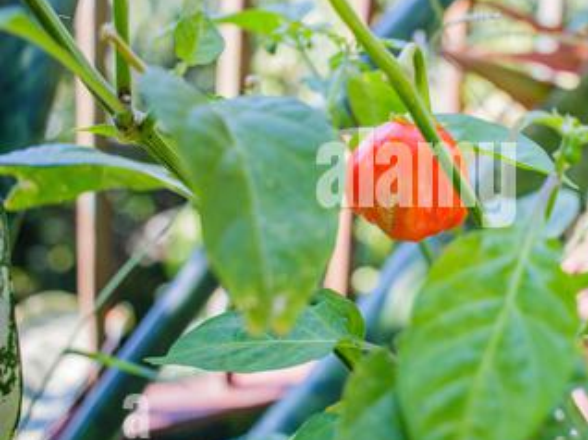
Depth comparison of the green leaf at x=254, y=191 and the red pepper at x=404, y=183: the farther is the red pepper.
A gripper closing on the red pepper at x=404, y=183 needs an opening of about 40 mm.
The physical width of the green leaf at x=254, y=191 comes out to 40 mm.
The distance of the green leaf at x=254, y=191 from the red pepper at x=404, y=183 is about 135 mm.
